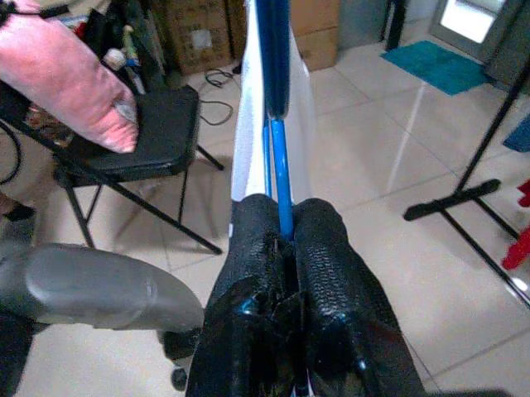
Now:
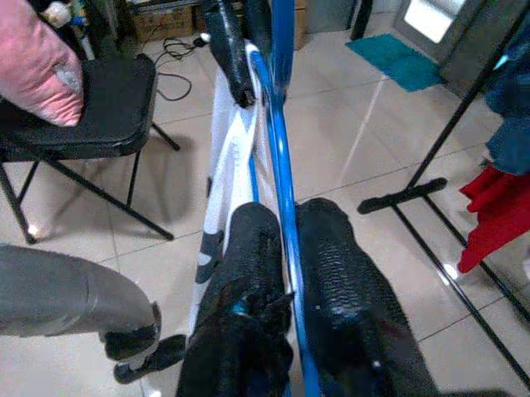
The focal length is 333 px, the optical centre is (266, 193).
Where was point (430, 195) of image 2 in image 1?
[482, 198]
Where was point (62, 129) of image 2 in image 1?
[121, 155]
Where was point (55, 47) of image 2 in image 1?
[113, 86]
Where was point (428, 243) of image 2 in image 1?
[484, 248]
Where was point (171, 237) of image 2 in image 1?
[220, 251]
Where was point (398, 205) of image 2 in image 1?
[447, 210]
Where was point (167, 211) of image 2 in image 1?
[215, 227]
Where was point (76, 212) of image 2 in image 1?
[134, 232]
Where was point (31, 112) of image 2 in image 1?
[96, 142]
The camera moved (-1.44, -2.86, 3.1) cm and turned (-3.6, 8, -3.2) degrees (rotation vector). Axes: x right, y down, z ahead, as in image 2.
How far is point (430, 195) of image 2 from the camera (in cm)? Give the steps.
Match in image 1: (482, 198)
Lens distortion: small
With the camera's turn undone = (482, 198) rotated by (3.6, -8, 3.2) degrees = (421, 187)
Shift in x = 421 - 430 = -9 px, too small to triangulate
Estimated depth ≈ 126.9 cm
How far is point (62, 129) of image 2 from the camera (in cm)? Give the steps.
Match in image 1: (121, 155)
Lens distortion: small
With the camera's turn undone = (121, 155) rotated by (3.6, -8, 3.2) degrees = (63, 120)
Shift in y = 120 - 129 = -9 px, too small to triangulate
Estimated depth ≈ 79.9 cm
